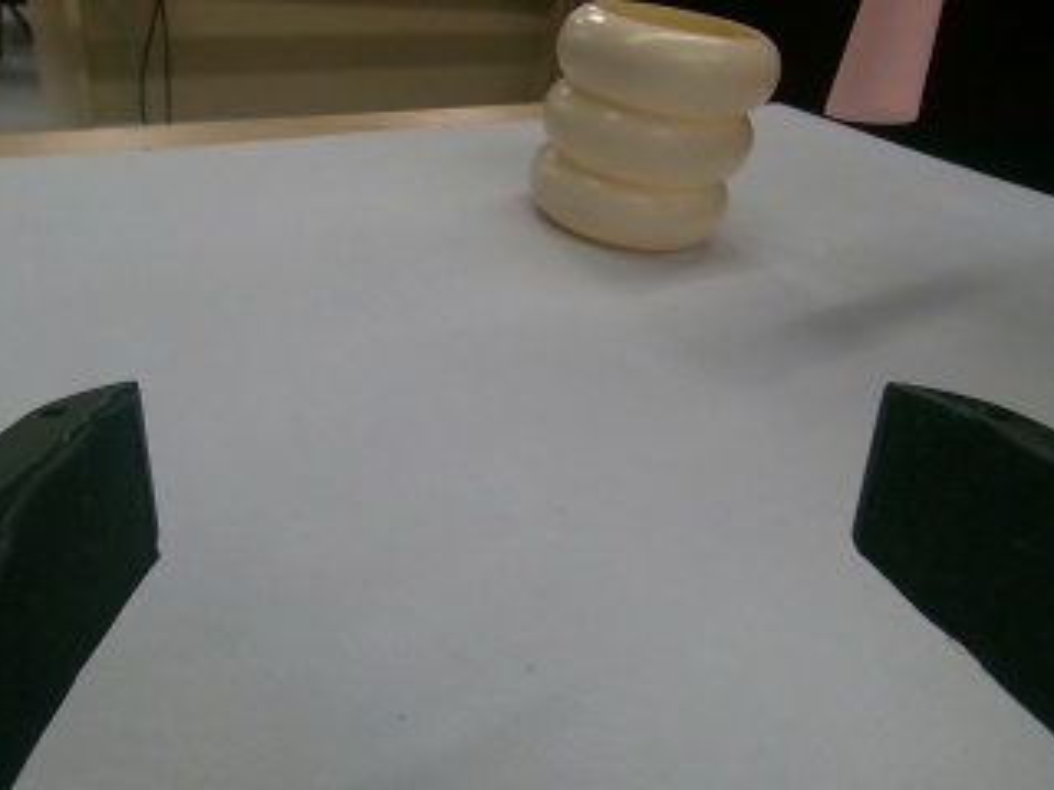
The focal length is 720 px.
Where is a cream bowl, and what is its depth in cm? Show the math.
Location: (673, 60)
Edges: (557, 42), (775, 78)
Size in pixels = √((775 - 557)² + (78 - 42)²) = 221 px
True size ≈ 9.7 cm
Distance from the camera = focal length × true size / size in pixels = 720 × 9.7 / 221 = 31.6 cm
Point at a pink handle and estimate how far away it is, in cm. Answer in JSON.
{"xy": [877, 90], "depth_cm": 26.0}
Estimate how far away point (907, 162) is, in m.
0.553
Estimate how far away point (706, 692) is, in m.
0.163
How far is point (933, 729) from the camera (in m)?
0.162
